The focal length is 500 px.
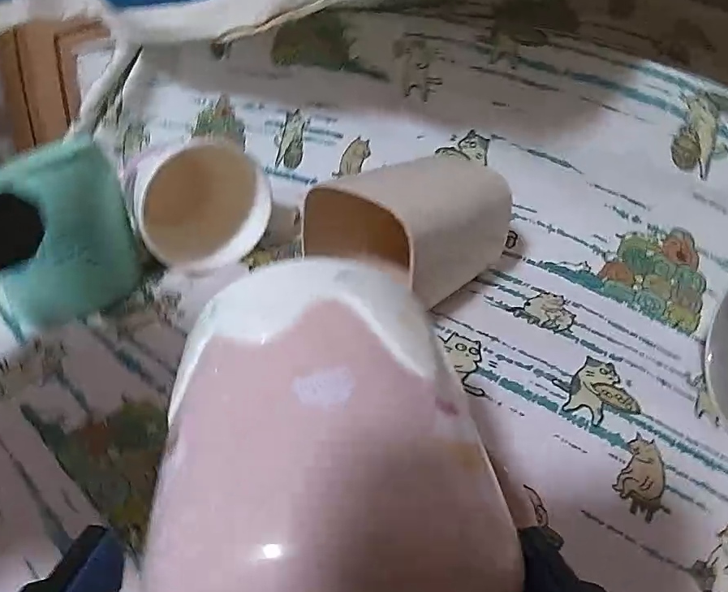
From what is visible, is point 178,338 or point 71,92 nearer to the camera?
point 178,338

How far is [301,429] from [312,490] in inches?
0.54

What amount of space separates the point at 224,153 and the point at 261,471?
0.22 meters

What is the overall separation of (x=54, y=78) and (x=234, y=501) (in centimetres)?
146.5

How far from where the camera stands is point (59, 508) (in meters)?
0.15

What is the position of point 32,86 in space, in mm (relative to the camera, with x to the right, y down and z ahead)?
(-880, -638, 1080)

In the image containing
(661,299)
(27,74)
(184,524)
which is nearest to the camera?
(184,524)

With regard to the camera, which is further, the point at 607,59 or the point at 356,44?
the point at 356,44

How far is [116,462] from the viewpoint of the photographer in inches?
6.63

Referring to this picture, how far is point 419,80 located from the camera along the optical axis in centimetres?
33.7

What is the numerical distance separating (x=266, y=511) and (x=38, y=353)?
210mm

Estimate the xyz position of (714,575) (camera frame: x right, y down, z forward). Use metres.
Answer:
(0.140, 0.096, 0.134)

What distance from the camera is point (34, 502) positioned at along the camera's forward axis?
14.7 cm

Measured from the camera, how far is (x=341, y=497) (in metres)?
0.08

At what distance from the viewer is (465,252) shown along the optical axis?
0.818 feet

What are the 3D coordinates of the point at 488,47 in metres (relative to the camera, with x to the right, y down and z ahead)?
(0.084, -0.168, 0.297)

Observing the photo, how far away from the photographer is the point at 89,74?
57.0 cm

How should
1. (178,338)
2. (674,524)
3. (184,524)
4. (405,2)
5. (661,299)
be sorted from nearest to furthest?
(184,524) → (674,524) → (178,338) → (661,299) → (405,2)

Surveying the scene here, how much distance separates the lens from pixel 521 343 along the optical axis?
245 mm

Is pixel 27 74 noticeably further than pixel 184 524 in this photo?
Yes

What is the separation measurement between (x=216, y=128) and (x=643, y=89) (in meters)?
0.37

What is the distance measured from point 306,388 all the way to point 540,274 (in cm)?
24.4

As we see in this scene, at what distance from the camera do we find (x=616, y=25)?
1.059 feet
